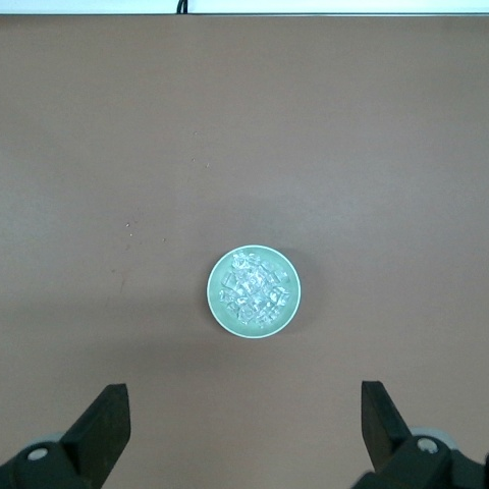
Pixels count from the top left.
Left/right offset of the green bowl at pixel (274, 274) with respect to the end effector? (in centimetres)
2.0 cm right
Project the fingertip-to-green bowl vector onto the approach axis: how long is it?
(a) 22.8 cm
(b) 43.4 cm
(b) 43.4 cm
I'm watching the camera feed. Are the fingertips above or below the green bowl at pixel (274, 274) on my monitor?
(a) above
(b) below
(b) below
